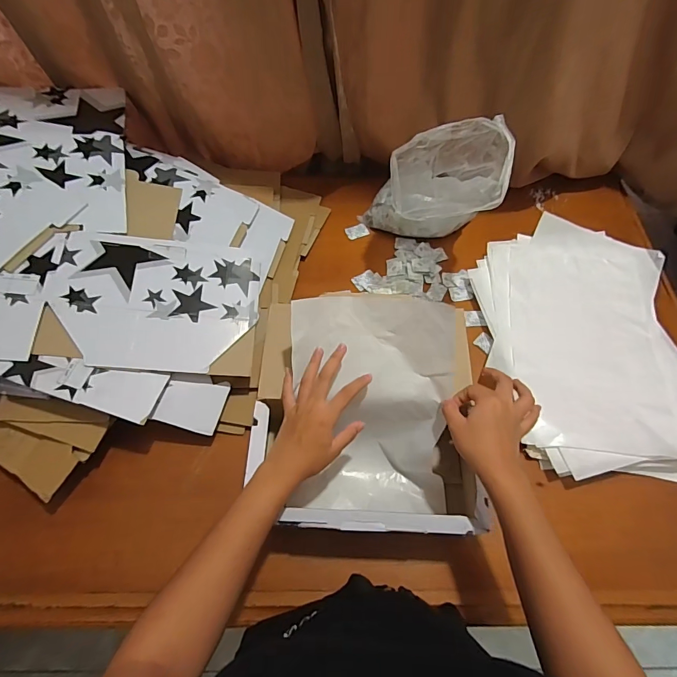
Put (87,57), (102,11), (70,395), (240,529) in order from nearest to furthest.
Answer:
(240,529) → (70,395) → (102,11) → (87,57)

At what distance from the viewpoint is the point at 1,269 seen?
54.3 cm

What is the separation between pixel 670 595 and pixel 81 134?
3.517 feet

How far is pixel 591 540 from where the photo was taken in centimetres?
53.3

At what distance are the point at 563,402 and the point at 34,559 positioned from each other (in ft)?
2.511

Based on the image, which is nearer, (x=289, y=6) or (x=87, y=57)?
(x=289, y=6)

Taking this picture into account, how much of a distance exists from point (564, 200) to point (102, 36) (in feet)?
2.847

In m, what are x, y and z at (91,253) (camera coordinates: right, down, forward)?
(-0.356, -0.123, 0.576)

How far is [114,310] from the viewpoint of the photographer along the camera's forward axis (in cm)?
55.3

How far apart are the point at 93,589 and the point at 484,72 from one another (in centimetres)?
90.2

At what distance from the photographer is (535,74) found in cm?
56.3

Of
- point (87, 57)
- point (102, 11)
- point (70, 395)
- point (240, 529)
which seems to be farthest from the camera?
point (87, 57)

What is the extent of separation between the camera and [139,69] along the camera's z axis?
2.124 feet

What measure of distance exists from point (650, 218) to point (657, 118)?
139.7 cm

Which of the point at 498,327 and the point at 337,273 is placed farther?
the point at 337,273

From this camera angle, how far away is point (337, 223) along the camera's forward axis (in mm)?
780

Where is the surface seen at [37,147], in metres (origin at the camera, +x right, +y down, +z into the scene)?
(-0.470, -0.298, 0.622)

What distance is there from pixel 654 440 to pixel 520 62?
0.559 meters

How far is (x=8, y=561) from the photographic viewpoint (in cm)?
52.0

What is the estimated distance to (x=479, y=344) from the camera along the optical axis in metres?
0.653

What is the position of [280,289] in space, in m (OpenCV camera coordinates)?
(-0.100, -0.085, 0.685)

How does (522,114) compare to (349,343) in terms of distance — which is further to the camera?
(522,114)

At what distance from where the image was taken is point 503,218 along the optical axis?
76.1 cm
